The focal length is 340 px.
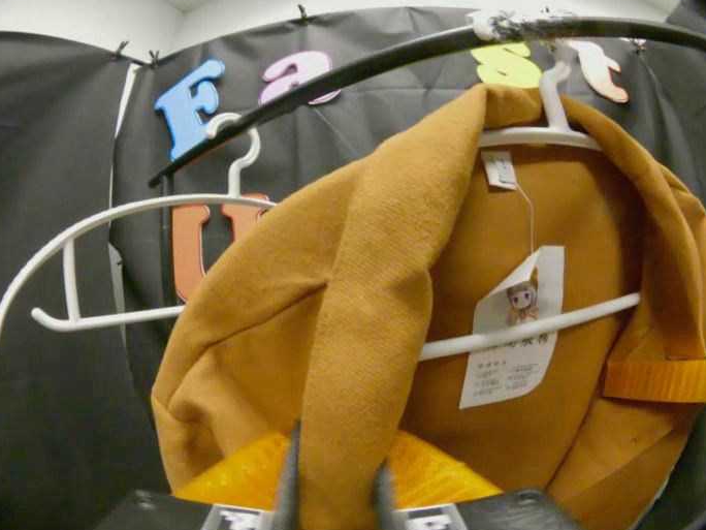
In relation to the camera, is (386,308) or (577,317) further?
(577,317)

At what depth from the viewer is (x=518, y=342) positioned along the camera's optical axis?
0.447ft

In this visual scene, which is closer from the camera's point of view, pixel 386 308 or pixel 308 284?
pixel 386 308

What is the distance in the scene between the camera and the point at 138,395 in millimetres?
660

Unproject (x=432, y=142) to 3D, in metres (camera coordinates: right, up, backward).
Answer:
(0.024, 0.042, -0.093)

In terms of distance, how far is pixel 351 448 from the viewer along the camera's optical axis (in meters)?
0.083

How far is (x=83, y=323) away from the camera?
14.1 cm

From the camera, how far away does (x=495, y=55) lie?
23.60 inches

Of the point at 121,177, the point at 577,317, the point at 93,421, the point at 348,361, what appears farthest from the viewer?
the point at 121,177

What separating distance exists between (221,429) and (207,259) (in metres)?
0.667

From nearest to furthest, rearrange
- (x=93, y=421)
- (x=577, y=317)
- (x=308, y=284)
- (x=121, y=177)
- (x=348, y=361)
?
(x=348, y=361) < (x=308, y=284) < (x=577, y=317) < (x=93, y=421) < (x=121, y=177)

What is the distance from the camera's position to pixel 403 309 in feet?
0.288

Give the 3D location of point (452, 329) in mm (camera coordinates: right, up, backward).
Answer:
(42, -30, -134)

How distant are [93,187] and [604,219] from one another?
0.926m

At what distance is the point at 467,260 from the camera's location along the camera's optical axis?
0.129 meters

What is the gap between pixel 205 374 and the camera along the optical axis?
0.114m

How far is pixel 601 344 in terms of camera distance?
0.144 metres

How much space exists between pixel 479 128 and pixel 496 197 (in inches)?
1.57

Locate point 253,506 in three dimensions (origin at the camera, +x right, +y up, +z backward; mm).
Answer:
(-27, -74, -64)

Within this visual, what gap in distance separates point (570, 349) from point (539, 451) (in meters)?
0.072

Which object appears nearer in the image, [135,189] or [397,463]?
[397,463]

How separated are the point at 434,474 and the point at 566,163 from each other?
0.155 meters

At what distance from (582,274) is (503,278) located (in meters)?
0.050
